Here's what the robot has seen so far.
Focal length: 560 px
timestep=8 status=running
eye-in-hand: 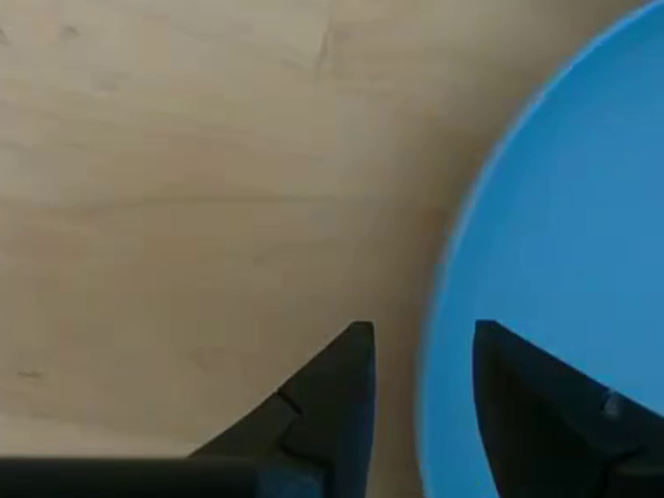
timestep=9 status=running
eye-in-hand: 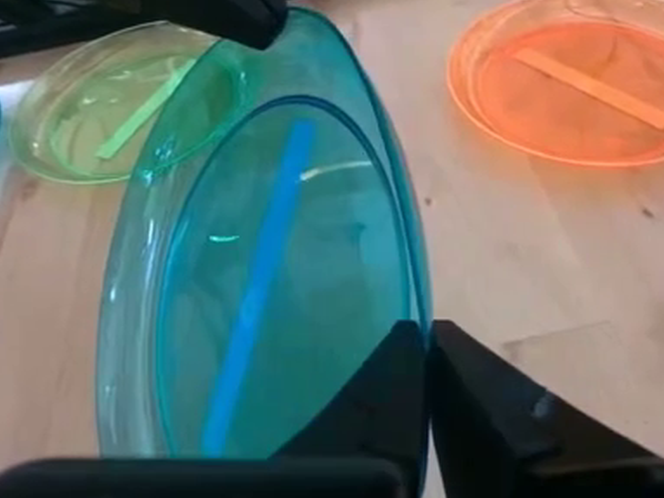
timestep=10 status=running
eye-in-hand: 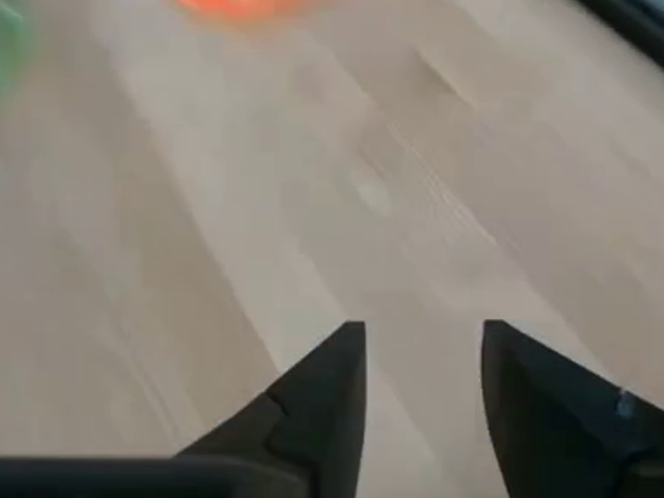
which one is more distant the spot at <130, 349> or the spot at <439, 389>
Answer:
the spot at <130, 349>
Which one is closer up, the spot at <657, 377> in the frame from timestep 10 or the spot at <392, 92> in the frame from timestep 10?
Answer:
the spot at <657, 377> in the frame from timestep 10
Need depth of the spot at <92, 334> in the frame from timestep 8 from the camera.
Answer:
13.3 centimeters
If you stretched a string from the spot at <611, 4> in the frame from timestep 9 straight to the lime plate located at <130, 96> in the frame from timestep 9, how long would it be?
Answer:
31.3 centimeters
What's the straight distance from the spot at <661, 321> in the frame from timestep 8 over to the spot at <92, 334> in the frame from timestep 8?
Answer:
15.5 centimeters
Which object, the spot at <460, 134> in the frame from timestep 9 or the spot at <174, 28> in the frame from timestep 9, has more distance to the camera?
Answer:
the spot at <174, 28> in the frame from timestep 9
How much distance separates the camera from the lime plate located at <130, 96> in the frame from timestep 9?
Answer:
36.8 centimeters
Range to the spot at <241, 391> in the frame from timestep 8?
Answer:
14.3 centimeters
